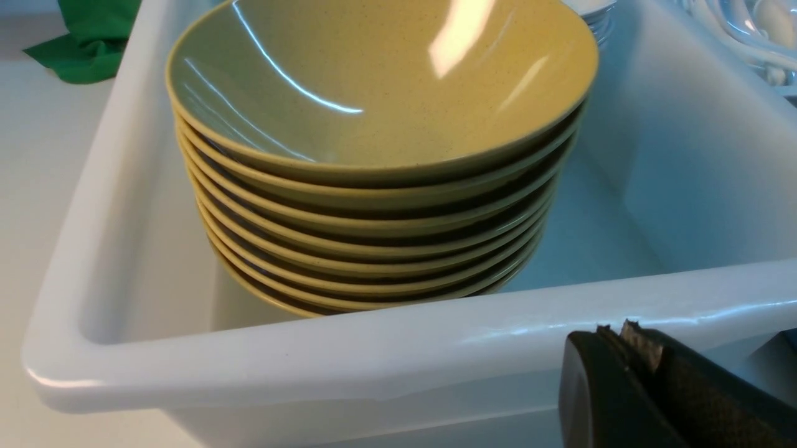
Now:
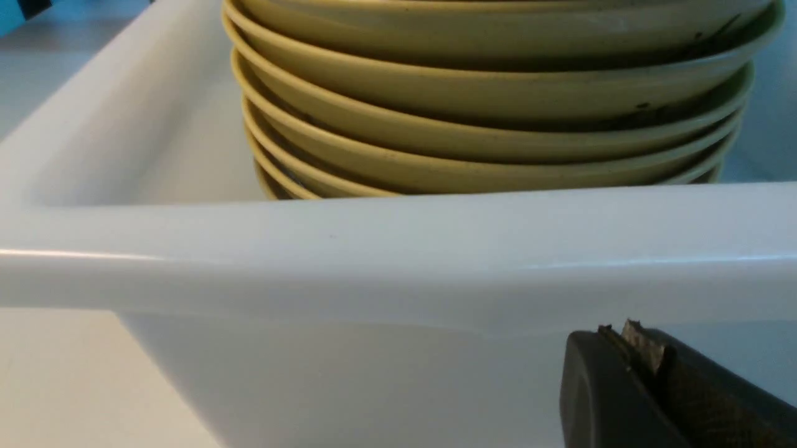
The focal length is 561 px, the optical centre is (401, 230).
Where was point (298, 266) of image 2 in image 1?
[289, 369]
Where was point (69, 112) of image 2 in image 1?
[88, 234]
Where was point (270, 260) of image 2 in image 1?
[273, 367]
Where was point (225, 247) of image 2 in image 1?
[246, 362]
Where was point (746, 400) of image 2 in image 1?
on the gripper
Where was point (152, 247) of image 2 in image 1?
[205, 366]
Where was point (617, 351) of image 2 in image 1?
on the gripper
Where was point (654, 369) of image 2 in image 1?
on the gripper
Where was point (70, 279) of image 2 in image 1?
[161, 389]
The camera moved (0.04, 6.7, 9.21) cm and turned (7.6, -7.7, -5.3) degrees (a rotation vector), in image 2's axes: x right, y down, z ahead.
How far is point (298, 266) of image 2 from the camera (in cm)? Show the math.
In image 1: (289, 369)
Lens distortion: small
Without the rotation = (289, 369) rotated by (-7.6, 7.7, 5.3) degrees = (347, 440)
Disparity in y = 440 − 266 = 174 px
Pixels from centre = 440 − 230 = 210 px
Depth = (focal length × move down − pixels from centre × move ahead) / disparity = (561 × 6.7 − 210 × 9.21) / 174 = (3758.7 − 1934.1) / 174 = 1824.6 / 174 = 10.5 cm
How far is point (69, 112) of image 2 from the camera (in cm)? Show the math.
In image 1: (88, 234)
Lens distortion: small
Without the rotation = (88, 234) rotated by (-7.6, 7.7, 5.3) degrees = (176, 282)
Disparity in y = 282 − 112 = 170 px
Pixels from centre = 282 − 230 = 52 px
Depth = (focal length × move down − pixels from centre × move ahead) / disparity = (561 × 6.7 − 52 × 9.21) / 170 = (3758.7 − 478.92) / 170 = 3279.78 / 170 = 19.3 cm
